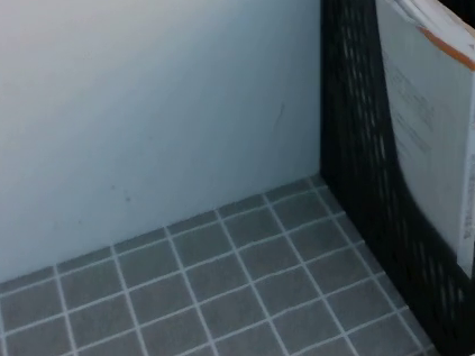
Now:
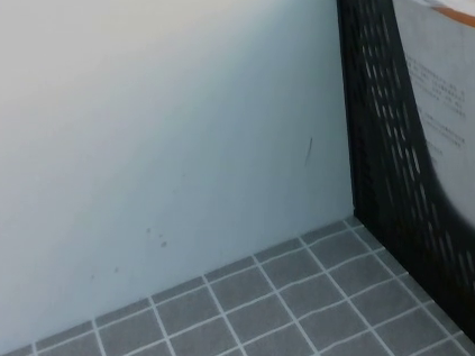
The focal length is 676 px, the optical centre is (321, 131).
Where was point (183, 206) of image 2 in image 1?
[149, 163]
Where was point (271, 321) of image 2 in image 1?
[228, 281]
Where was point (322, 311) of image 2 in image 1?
[279, 275]
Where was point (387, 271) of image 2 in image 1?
[345, 238]
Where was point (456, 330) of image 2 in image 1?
[402, 305]
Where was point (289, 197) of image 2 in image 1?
[256, 156]
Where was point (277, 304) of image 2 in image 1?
[236, 264]
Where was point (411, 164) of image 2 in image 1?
[378, 149]
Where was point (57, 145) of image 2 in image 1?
[22, 104]
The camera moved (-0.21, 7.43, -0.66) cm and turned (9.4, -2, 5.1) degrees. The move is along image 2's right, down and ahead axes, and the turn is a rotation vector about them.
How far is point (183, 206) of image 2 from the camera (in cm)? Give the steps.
Match in image 1: (149, 163)
Lens distortion: small
Corrected for the turn = (149, 163) rotated by (-9.4, 2, -5.1) degrees = (179, 290)
Shift in y = 290 − 206 = 84 px
Pixels from centre = 290 − 131 = 159 px
Depth = (focal length × move down − pixels from centre × move ahead) ÷ shift = (676 × 7.43 − 159 × (-0.66)) ÷ 84 = (5022.68 − (-104.94)) ÷ 84 = 5127.62 ÷ 84 = 61.0 cm
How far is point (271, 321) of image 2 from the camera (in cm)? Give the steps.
Match in image 1: (228, 281)
Lens distortion: small
Corrected for the turn = (228, 281) rotated by (-9.4, 2, -5.1) degrees = (267, 409)
Shift in y = 409 − 321 = 88 px
Pixels from centre = 409 − 131 = 278 px
Depth = (focal length × move down − pixels from centre × move ahead) ÷ shift = (676 × 7.43 − 278 × (-0.66)) ÷ 88 = (5022.68 − (-183.48)) ÷ 88 = 5206.16 ÷ 88 = 59.2 cm
